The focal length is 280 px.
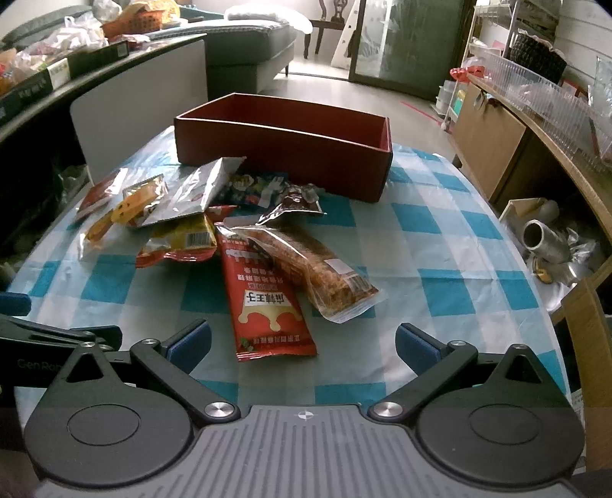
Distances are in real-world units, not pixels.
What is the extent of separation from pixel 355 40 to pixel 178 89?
1392mm

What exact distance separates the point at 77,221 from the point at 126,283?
0.563 ft

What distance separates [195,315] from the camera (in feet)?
0.712

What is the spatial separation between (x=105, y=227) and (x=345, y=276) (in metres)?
0.250

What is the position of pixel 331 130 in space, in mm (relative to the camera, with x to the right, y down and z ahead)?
(44, -221, 453)

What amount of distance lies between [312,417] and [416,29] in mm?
2117

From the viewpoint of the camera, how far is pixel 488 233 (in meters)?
0.330

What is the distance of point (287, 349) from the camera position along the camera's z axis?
19.3 centimetres

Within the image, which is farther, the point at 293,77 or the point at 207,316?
the point at 293,77

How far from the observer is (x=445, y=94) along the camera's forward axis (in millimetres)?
1322

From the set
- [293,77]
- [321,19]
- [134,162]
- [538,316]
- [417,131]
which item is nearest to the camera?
[538,316]

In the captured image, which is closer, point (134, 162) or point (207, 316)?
point (207, 316)

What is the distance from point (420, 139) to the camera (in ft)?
3.664

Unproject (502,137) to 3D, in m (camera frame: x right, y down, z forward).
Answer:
(0.500, -0.311, 0.548)

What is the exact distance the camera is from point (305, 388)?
19.1 cm

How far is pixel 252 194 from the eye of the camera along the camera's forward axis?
12.15 inches

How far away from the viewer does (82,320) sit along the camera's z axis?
19.5 cm
